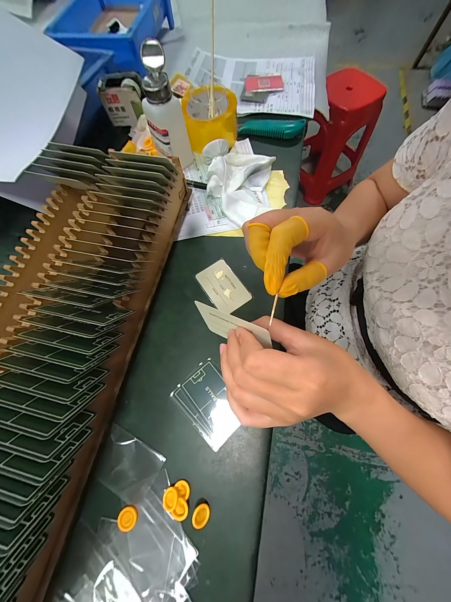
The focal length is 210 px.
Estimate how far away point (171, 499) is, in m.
0.232
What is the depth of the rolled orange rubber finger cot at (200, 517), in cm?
22.7
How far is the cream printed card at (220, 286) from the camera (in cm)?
32.5
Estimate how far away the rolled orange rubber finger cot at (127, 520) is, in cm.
23.2
